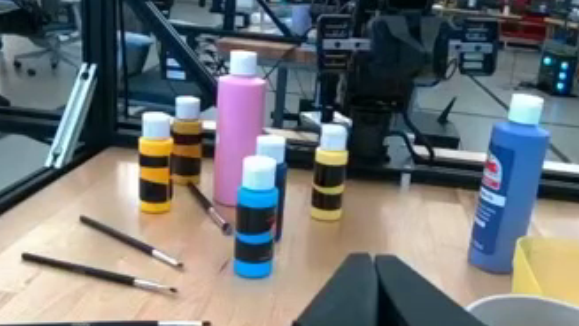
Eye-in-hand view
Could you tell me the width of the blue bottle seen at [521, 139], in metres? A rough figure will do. Roughly 0.05 metres.
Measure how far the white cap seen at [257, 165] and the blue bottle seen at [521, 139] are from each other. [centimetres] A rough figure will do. ~23 centimetres
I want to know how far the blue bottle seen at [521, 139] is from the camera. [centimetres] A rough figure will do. About 50 centimetres.
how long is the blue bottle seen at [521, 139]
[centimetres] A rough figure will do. That's around 16 centimetres.
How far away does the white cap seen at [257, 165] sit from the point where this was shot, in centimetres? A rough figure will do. Its depth is about 46 centimetres.
